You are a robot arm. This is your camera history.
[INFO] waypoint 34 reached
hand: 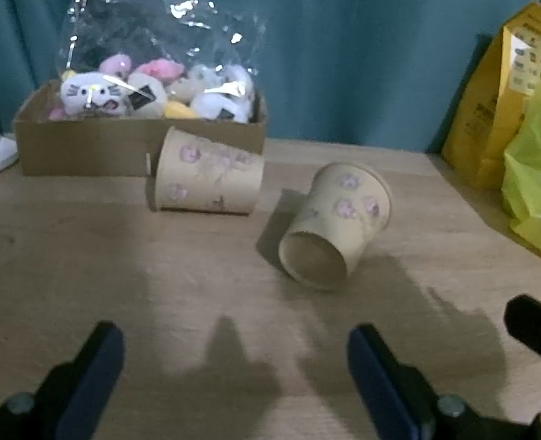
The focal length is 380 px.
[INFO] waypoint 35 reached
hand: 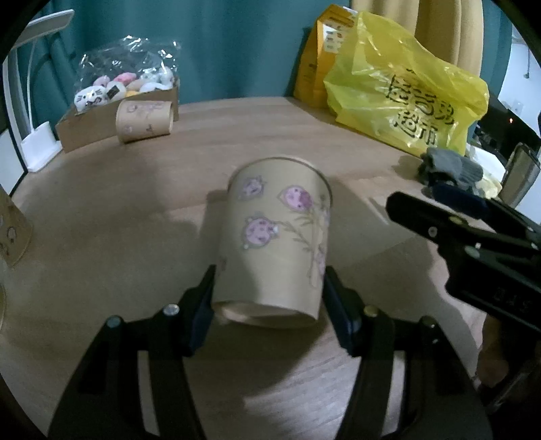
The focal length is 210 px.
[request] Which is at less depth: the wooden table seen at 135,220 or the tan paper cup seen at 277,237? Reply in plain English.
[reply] The tan paper cup, it seems.
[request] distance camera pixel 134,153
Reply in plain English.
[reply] I'd say 236 mm.
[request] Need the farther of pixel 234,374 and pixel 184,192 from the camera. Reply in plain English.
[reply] Looks like pixel 184,192.
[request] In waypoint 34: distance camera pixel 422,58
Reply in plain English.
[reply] I'd estimate 413 mm.
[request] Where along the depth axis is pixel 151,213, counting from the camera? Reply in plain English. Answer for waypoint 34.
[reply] Approximately 316 mm.
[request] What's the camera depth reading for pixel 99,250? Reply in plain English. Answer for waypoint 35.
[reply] Approximately 135 mm.
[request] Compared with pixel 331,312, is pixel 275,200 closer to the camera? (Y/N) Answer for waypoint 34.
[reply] N
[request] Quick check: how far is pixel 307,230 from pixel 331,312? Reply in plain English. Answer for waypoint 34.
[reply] 61 mm
